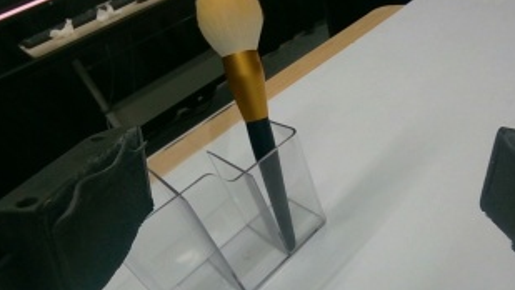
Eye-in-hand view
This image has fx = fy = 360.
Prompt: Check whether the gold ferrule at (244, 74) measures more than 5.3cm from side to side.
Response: Nope.

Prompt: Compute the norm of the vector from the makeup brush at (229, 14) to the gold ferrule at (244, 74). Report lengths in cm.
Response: Roughly 3.7cm.

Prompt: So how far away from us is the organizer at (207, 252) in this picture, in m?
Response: That's 0.216m.

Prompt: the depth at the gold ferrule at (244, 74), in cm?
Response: 23.5cm from the camera.

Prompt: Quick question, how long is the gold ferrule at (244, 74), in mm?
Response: It measures roughly 45mm.

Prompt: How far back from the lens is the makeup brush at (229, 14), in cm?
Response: 22.1cm from the camera.

